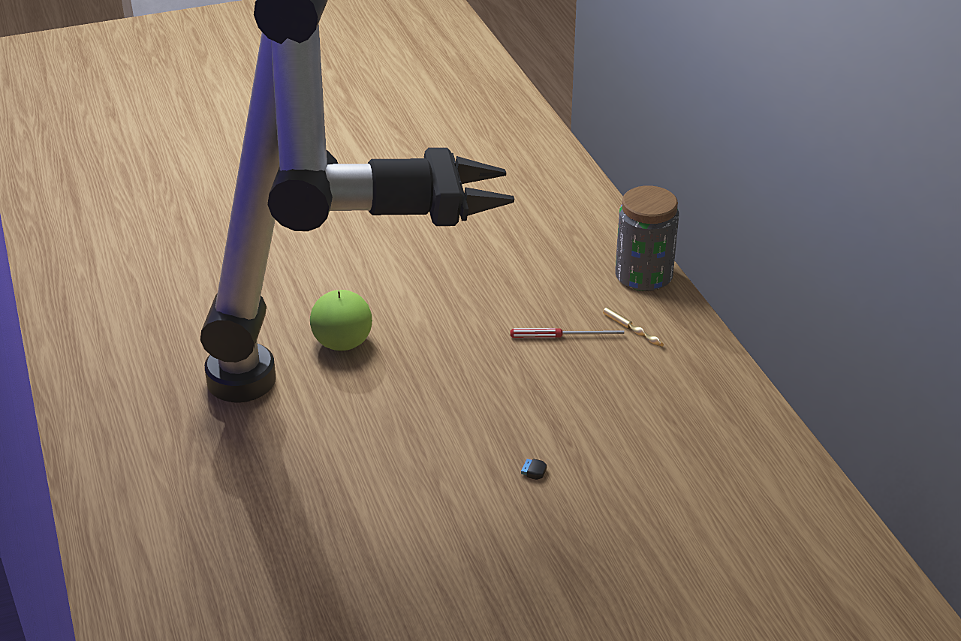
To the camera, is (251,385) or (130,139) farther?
(130,139)

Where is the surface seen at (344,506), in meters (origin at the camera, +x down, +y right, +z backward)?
(0.213, -0.156, -1.646)

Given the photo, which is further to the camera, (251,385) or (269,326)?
(269,326)

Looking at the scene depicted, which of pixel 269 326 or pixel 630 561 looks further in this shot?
pixel 269 326

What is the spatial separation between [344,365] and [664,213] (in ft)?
1.523

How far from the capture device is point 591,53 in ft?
9.602

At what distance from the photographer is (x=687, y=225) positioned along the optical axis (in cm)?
266.2

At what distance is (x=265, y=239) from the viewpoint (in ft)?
5.442

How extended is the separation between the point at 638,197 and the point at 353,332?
0.424 metres

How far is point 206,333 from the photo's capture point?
1728 millimetres

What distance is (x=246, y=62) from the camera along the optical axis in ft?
8.153

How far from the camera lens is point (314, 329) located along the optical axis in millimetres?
1838

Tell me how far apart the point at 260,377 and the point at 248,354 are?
0.149ft

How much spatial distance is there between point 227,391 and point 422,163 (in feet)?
1.372

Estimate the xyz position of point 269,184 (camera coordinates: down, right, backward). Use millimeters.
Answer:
(-152, -235, -1604)

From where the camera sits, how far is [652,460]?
170.5 cm

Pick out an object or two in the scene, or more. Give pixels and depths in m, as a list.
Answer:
- screwdriver [551, 332]: 1.879 m

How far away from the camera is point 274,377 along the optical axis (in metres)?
1.806
